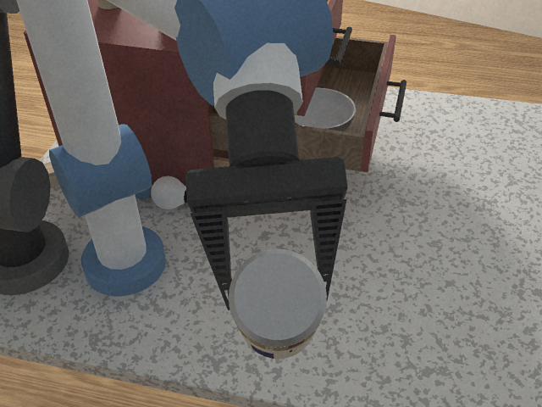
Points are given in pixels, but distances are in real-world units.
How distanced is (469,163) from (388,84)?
0.224 m

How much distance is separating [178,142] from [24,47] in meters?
2.367

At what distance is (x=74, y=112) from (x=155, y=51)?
231 millimetres

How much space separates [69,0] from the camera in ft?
2.150

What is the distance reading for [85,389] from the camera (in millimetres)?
1588

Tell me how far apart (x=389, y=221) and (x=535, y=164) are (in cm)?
33.9

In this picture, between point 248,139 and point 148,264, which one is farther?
point 148,264

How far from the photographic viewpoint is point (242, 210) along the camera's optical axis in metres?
0.474

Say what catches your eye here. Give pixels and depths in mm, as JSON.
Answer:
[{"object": "bulb", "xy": [168, 192], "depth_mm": 1022}]

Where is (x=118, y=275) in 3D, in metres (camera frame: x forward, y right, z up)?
(0.902, -0.231, -0.109)

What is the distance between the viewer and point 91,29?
699mm

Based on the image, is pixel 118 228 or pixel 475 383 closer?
pixel 475 383

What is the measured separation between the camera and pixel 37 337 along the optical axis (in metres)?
0.864

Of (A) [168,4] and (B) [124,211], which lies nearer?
(A) [168,4]

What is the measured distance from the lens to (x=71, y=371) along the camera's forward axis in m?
1.628

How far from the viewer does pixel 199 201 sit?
1.536 ft

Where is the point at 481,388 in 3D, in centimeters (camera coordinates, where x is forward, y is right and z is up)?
(79.4, 28.0, -24.6)

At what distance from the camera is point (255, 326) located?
1.284ft
